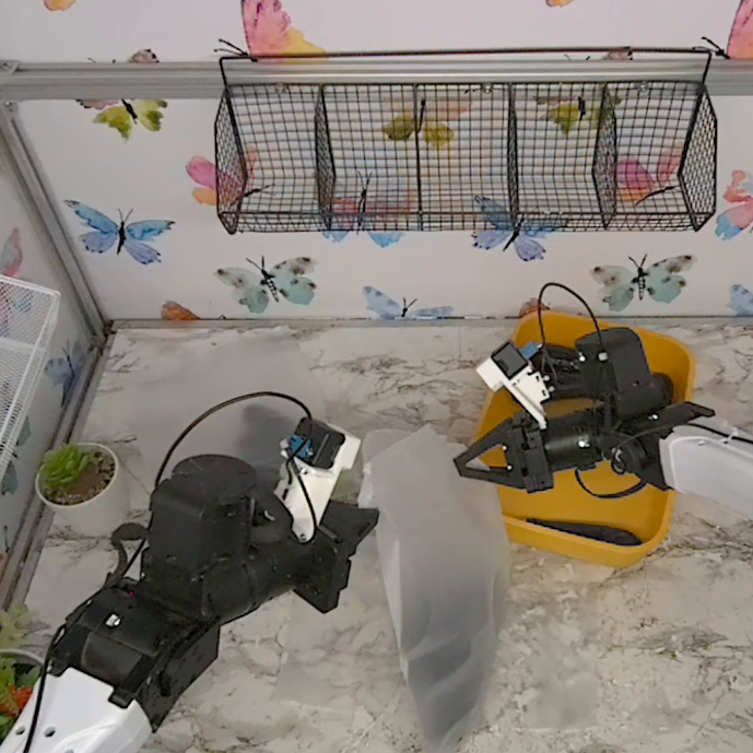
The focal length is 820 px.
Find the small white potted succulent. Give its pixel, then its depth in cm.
(72, 482), 94.7 cm
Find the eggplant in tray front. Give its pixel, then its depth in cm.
(622, 538), 96.1 cm
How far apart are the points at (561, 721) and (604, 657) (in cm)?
8.8
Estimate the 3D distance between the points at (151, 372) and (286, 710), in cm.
54.4
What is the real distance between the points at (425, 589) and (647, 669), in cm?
29.4
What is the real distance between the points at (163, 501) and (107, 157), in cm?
67.5
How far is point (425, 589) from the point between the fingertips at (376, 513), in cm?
9.9
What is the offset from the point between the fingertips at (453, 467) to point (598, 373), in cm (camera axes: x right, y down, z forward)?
14.0, -9.6, -6.6
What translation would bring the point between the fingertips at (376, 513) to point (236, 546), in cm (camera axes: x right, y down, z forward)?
-8.3, 0.1, -16.5
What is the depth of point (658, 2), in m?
0.913
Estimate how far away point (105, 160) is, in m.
1.048
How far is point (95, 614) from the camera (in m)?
0.526
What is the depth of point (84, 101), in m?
0.992
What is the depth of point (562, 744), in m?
0.852
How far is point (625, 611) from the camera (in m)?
0.943
